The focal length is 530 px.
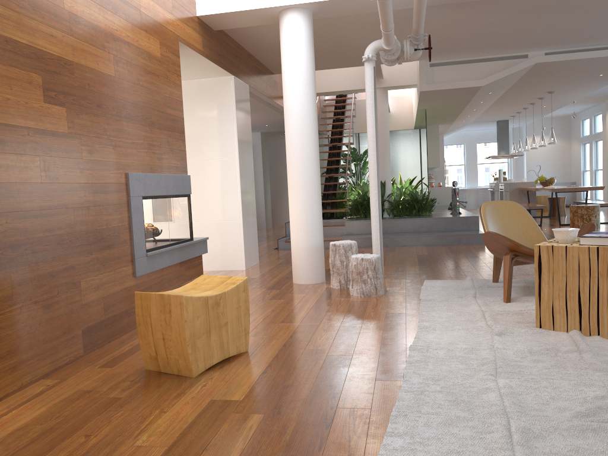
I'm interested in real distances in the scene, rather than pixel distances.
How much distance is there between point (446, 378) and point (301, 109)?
10.5 ft

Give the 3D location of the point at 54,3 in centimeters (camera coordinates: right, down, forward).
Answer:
(-140, -126, 296)

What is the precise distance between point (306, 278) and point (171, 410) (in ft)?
9.60

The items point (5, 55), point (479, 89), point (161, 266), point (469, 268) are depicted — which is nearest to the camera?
point (5, 55)

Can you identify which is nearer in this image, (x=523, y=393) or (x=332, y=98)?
(x=523, y=393)

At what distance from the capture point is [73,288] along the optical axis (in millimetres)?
3035

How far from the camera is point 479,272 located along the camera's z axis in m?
5.26

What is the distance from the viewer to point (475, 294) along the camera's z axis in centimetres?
420

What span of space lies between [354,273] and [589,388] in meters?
2.33

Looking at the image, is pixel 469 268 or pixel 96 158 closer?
pixel 96 158

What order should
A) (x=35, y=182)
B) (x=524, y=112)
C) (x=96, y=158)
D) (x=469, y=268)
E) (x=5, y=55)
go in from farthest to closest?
(x=524, y=112) > (x=469, y=268) > (x=96, y=158) > (x=35, y=182) > (x=5, y=55)

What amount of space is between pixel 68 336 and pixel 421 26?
398cm

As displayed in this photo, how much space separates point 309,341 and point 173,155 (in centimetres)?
211

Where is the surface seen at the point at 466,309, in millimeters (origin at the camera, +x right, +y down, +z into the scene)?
(1171, 582, 3784)

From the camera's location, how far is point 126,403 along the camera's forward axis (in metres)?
2.37

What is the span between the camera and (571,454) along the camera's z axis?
1736mm

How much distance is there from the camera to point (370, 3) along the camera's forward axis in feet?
16.2

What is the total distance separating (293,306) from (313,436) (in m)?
2.23

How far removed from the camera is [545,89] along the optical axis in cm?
968

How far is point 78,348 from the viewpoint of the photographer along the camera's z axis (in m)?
3.06

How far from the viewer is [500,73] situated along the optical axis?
7.50 m

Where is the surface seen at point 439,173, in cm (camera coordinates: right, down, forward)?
(381, -153, 1486)

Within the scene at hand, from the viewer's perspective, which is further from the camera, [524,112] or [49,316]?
[524,112]
